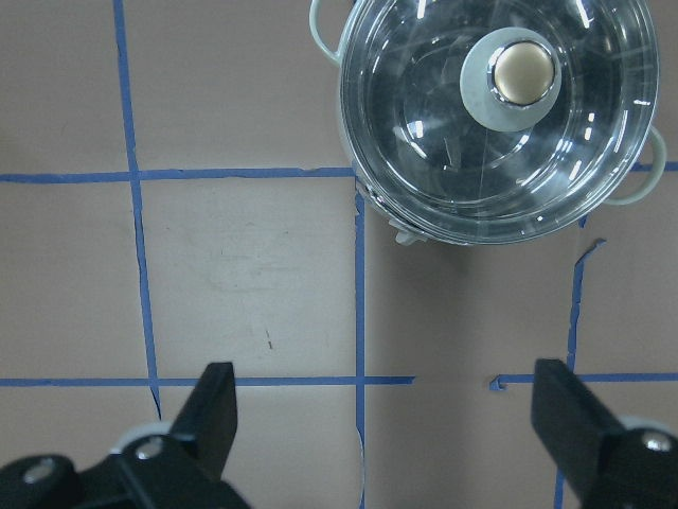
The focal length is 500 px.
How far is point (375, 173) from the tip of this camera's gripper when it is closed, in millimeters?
257

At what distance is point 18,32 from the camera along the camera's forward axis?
49.6 cm

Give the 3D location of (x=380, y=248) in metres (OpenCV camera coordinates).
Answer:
(0.036, -0.004, 0.537)

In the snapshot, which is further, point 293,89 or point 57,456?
point 293,89

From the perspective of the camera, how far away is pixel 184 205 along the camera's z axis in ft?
1.738

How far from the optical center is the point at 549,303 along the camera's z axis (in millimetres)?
547

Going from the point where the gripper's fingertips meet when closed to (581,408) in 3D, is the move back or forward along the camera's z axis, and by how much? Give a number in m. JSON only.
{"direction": "back", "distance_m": 0.044}

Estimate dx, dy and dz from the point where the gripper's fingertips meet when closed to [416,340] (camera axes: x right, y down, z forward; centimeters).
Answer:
(6.6, 6.0, 39.8)

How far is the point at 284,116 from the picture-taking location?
51.1 cm

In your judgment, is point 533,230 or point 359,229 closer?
point 533,230

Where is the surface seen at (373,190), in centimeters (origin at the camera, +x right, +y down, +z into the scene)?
(2.1, -5.1, 40.8)

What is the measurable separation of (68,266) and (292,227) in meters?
0.253

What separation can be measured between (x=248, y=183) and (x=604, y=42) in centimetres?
34.7

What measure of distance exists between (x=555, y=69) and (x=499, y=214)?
0.127 metres

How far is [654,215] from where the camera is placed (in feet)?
1.725

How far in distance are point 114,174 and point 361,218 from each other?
26.5cm

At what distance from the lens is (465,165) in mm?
432

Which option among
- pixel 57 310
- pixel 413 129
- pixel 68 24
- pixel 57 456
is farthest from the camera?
pixel 57 310

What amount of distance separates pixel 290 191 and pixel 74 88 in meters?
0.243

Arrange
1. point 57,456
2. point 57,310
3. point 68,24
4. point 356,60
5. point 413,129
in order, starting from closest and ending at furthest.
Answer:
point 57,456, point 356,60, point 413,129, point 68,24, point 57,310

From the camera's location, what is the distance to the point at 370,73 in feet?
1.284

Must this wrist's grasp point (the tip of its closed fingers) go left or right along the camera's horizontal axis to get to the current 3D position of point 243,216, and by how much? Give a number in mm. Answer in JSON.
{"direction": "left", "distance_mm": 124}

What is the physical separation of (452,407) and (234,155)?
37.4 cm

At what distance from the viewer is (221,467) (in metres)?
0.128

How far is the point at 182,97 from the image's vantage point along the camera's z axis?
507 millimetres

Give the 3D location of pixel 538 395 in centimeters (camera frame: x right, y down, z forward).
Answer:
(5.4, 4.1, 14.1)
